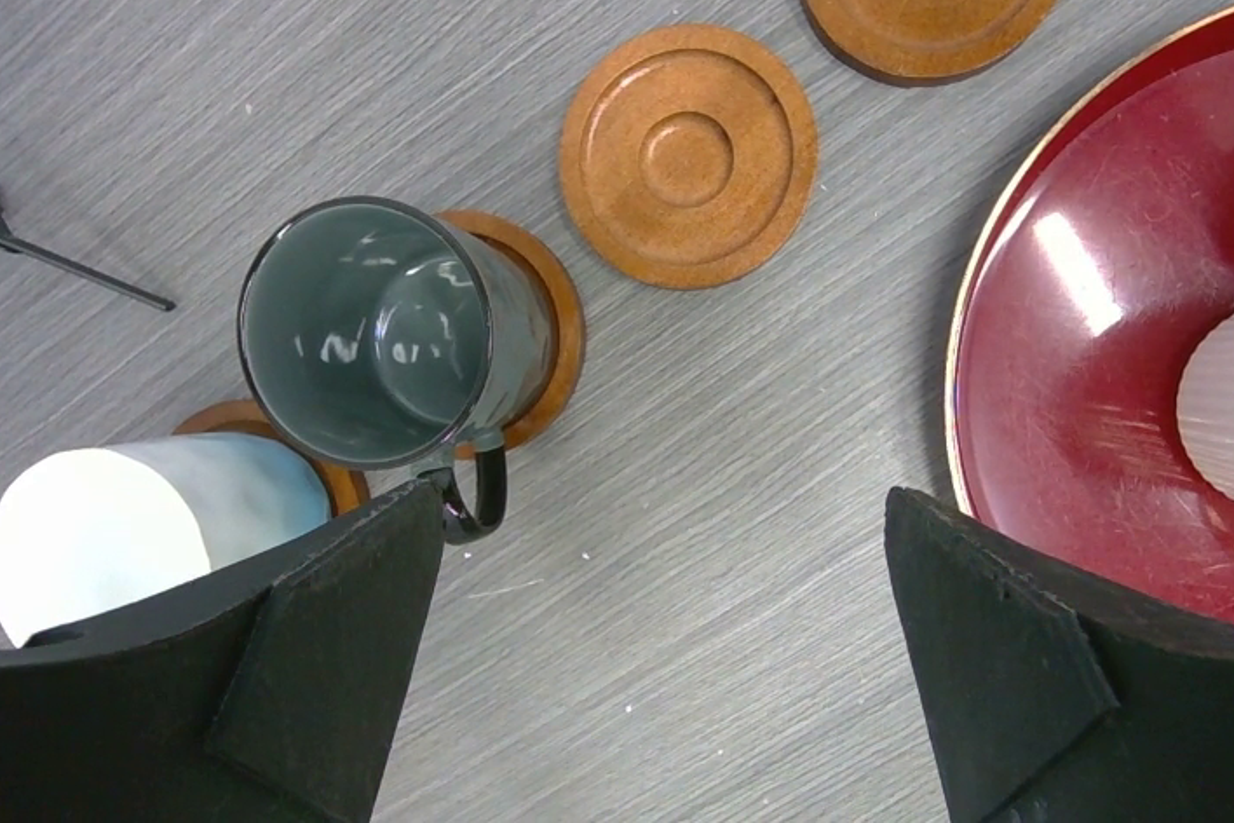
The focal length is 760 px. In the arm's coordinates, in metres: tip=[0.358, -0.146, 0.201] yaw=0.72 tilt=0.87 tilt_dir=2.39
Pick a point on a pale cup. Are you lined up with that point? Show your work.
Pale cup: at (145, 518)
Spot straight below the gripper: (718, 446)
Error right in the picture ≈ -0.191 m
Error up in the picture ≈ -0.020 m
Picture right, in the arm's axes = (cos(yaw), sin(yaw)) = (cos(0.72), sin(0.72)) = (0.752, 0.659)
Picture up, in the arm's axes = (-sin(yaw), cos(yaw)) = (-0.659, 0.752)
Move = error right · picture right + error up · picture up = -0.191 · (0.752, 0.659) + (-0.020) · (-0.659, 0.752) = (-0.130, -0.141) m
New position = tip + move = (0.358, -0.146) + (-0.130, -0.141) = (0.228, -0.287) m
Distance to move = √((-0.130)² + (-0.141)²) = 0.192 m
Lined up (within 0.02 m)? 0.192 ≥ 0.02, so no
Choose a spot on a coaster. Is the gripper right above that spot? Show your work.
Coaster: at (567, 321)
Spot straight below the gripper: (718, 446)
Error right in the picture ≈ -0.064 m
Error up in the picture ≈ 0.054 m
Picture right, in the arm's axes = (cos(yaw), sin(yaw)) = (cos(0.72), sin(0.72)) = (0.752, 0.659)
Picture up, in the arm's axes = (-sin(yaw), cos(yaw)) = (-0.659, 0.752)
Move = error right · picture right + error up · picture up = -0.064 · (0.752, 0.659) + 0.054 · (-0.659, 0.752) = (-0.084, -0.002) m
New position = tip + move = (0.358, -0.146) + (-0.084, -0.002) = (0.274, -0.148) m
Distance to move = √((-0.084)² + (-0.002)²) = 0.084 m
Lined up (within 0.02 m)? 0.084 ≥ 0.02, so no
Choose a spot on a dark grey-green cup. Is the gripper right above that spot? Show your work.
Dark grey-green cup: at (391, 332)
Spot straight below the gripper: (718, 446)
Error right in the picture ≈ -0.141 m
Error up in the picture ≈ 0.050 m
Picture right, in the arm's axes = (cos(yaw), sin(yaw)) = (cos(0.72), sin(0.72)) = (0.752, 0.659)
Picture up, in the arm's axes = (-sin(yaw), cos(yaw)) = (-0.659, 0.752)
Move = error right · picture right + error up · picture up = -0.141 · (0.752, 0.659) + 0.050 · (-0.659, 0.752) = (-0.139, -0.055) m
New position = tip + move = (0.358, -0.146) + (-0.139, -0.055) = (0.219, -0.201) m
Distance to move = √((-0.139)² + (-0.055)²) = 0.149 m
Lined up (within 0.02 m)? 0.149 ≥ 0.02, so no
